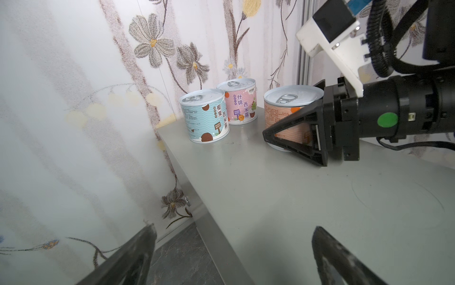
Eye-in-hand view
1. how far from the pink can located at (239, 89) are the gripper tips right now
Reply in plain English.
From the end effector fingertips to the pink can located at (239, 89) it is 21.9 cm.
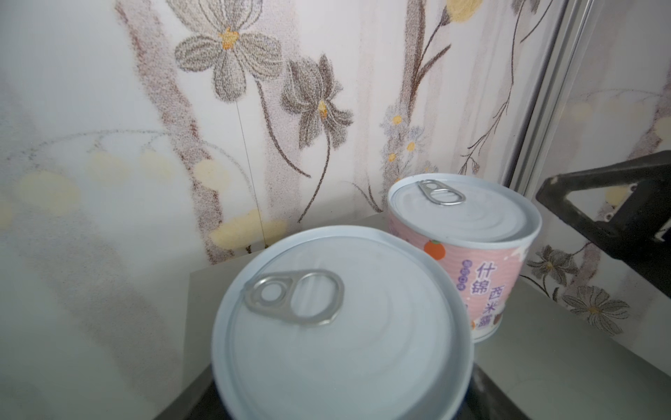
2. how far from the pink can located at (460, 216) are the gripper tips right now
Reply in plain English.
From the end effector fingertips to the pink can located at (460, 216) it is 8.0 cm.
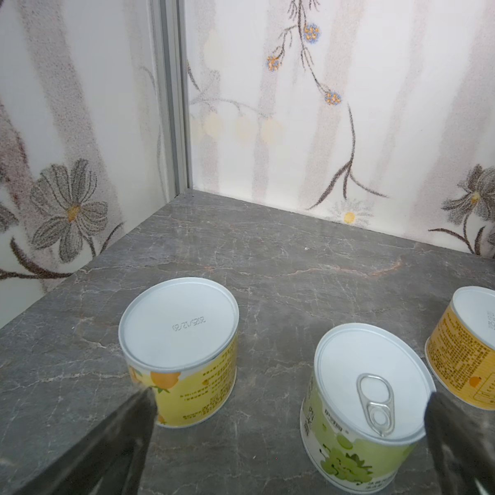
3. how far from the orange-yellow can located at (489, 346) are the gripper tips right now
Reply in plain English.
From the end effector fingertips to the orange-yellow can located at (489, 346) it is 19.1 cm.
